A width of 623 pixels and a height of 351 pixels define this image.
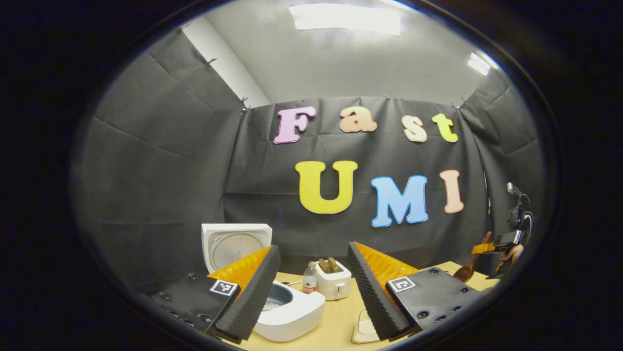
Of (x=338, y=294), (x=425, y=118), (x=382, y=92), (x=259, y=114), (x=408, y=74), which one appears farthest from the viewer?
(x=382, y=92)

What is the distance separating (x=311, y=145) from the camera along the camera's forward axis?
0.967m

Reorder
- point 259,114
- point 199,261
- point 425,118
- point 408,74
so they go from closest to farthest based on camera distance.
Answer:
point 199,261 < point 425,118 < point 259,114 < point 408,74

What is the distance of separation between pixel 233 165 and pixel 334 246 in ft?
2.950

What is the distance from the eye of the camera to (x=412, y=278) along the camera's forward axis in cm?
6.2

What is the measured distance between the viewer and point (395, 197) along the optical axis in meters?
0.782

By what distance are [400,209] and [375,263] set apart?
31.99 inches

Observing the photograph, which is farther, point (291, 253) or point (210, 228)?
point (291, 253)

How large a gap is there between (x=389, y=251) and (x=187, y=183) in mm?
1208

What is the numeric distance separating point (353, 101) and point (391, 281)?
4.098 feet

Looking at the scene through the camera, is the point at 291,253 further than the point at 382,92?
No

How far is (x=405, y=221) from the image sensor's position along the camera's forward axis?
73.7cm

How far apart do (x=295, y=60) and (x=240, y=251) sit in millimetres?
2507

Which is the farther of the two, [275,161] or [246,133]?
[246,133]

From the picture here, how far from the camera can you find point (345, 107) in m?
1.032

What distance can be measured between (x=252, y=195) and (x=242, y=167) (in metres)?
0.247

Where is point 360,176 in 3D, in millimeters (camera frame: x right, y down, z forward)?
(276, -10, 849)

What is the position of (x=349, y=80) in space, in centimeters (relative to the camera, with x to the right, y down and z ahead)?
(57.8, -172.1, 192.6)

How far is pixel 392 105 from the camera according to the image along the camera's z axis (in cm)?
95.1

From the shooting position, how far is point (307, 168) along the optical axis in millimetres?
895

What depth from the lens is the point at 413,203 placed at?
754mm

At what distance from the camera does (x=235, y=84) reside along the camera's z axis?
62.99 inches

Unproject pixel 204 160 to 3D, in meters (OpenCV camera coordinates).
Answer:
(-0.667, -0.121, 0.797)
